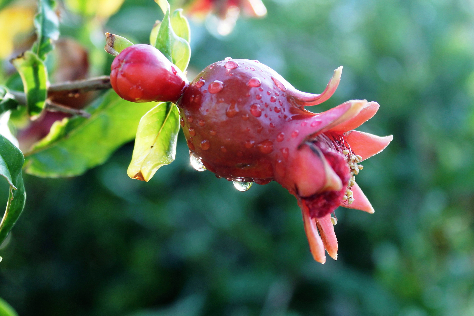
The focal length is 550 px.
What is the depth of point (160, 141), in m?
0.149
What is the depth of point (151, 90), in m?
0.138
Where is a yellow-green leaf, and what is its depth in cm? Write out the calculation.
Location: (154, 141)
Opposite edges: (139, 179), (170, 102)
Apparent size = sqrt((170 - 139)^2 + (179 - 102)^2) = 83 px
Actual size ≈ 2.2 cm
Depth = focal length * actual size / apparent size = 550 * 2.2 / 83 = 14.6 cm
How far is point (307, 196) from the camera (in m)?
0.133
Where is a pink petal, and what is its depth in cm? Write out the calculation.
Location: (328, 119)
Opposite edges: (288, 131), (366, 101)
Apparent size = sqrt((366 - 288)^2 + (131 - 101)^2) = 84 px
Actual size ≈ 2.0 cm
Depth = focal length * actual size / apparent size = 550 * 2.0 / 84 = 13.1 cm
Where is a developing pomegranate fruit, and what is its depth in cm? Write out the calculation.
Location: (275, 138)
Opposite edges: (122, 53), (372, 208)
Apparent size = sqrt((372 - 122)^2 + (208 - 53)^2) = 294 px
Actual size ≈ 7.4 cm
Depth = focal length * actual size / apparent size = 550 * 7.4 / 294 = 13.8 cm
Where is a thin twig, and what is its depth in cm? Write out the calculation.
Location: (71, 90)
Opposite edges: (19, 103), (110, 85)
Apparent size = sqrt((110 - 19)^2 + (103 - 85)^2) = 93 px
Actual size ≈ 2.8 cm
Depth = focal length * actual size / apparent size = 550 * 2.8 / 93 = 16.6 cm
